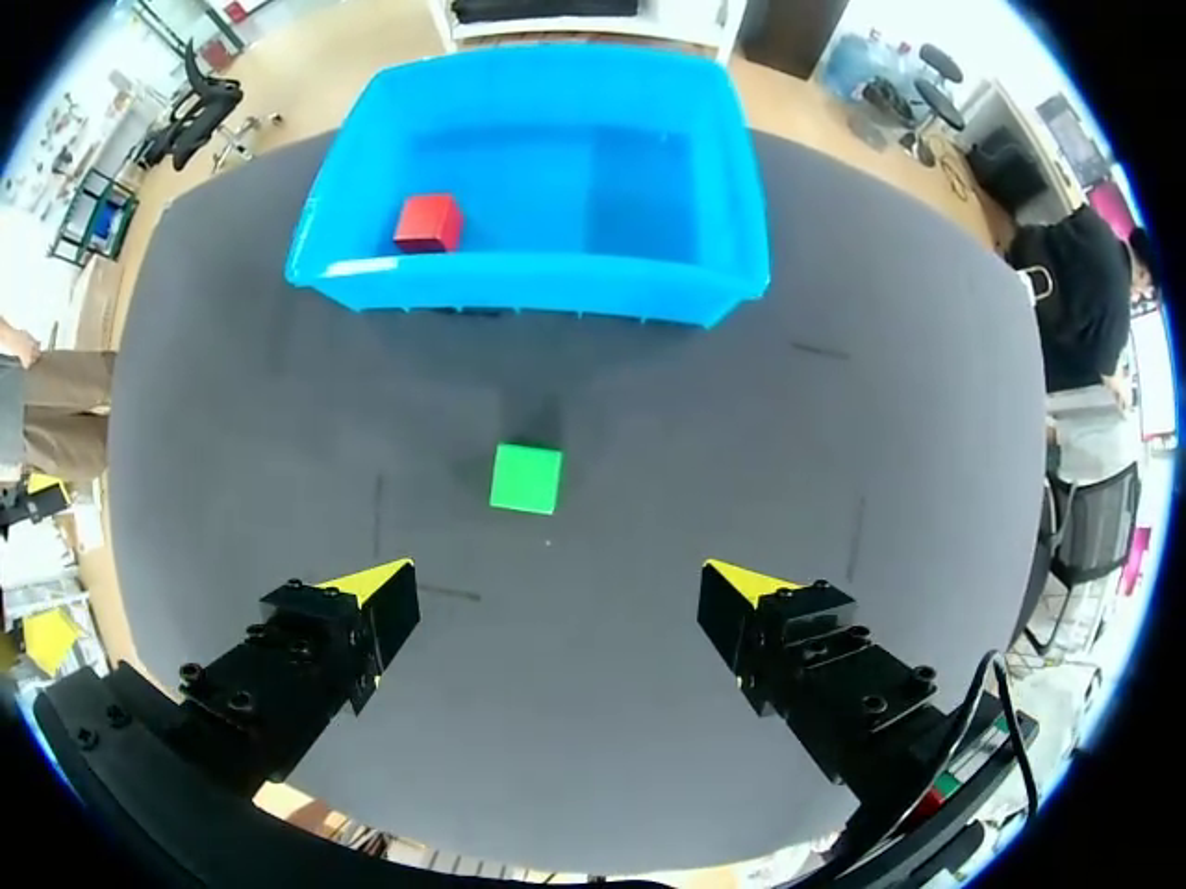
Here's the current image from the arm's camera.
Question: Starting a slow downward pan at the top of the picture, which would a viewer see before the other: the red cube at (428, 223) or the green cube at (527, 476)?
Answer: the red cube

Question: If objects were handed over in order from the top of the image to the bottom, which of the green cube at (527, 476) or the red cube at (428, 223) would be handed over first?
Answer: the red cube

